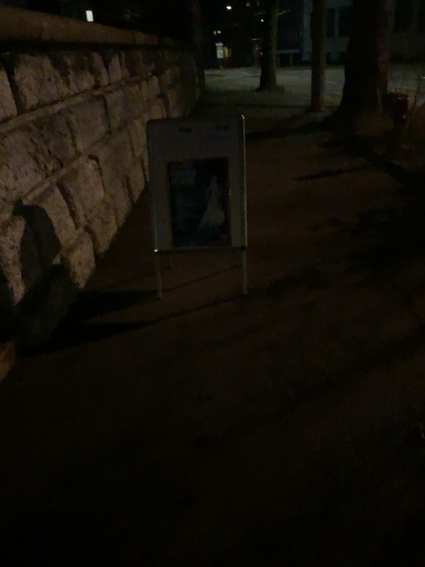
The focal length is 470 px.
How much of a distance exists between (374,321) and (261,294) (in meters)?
0.80

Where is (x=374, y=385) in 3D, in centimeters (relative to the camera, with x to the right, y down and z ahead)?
(78, 52, 228)

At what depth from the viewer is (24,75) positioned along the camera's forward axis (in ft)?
9.74

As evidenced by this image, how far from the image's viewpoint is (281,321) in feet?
9.68

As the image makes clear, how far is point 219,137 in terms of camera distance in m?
3.13

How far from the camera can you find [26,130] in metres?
2.85

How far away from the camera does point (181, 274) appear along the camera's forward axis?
3701mm

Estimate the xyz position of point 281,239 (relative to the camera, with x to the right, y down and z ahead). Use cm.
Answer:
(63, -35, 430)

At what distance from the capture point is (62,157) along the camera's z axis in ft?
11.1

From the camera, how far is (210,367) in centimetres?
251

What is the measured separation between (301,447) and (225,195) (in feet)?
5.79

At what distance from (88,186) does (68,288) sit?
1119 millimetres

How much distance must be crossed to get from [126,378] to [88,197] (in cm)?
197

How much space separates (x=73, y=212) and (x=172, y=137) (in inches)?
37.9

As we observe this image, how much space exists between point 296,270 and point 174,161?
49.6 inches

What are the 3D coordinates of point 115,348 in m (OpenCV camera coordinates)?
(-0.57, 0.41, 2.77)

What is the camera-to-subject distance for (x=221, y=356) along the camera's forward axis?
261 cm

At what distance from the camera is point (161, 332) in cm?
291
